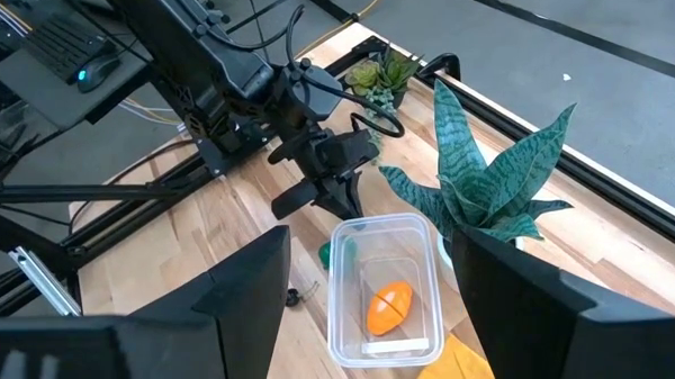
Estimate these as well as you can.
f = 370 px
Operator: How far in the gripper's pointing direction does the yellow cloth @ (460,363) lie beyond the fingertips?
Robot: 21.2cm
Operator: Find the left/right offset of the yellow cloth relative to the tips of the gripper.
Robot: right: 12.3cm
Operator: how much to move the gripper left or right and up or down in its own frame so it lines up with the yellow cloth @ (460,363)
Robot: right: 12.3cm and down: 28.4cm
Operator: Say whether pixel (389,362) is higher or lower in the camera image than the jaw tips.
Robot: lower
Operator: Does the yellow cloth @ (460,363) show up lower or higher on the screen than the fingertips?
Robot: lower
